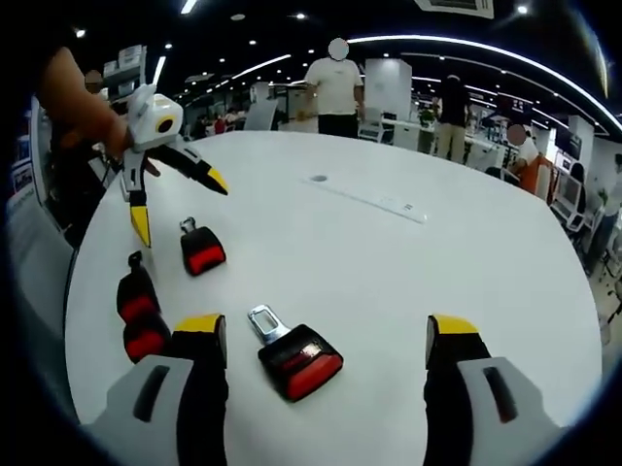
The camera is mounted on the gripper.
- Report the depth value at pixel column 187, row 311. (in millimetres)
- 168 millimetres
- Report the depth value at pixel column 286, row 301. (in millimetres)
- 190 millimetres
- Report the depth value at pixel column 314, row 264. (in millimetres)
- 236 millimetres
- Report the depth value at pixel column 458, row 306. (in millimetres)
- 171 millimetres
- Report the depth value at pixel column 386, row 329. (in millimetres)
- 161 millimetres
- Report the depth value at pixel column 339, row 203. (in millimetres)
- 371 millimetres
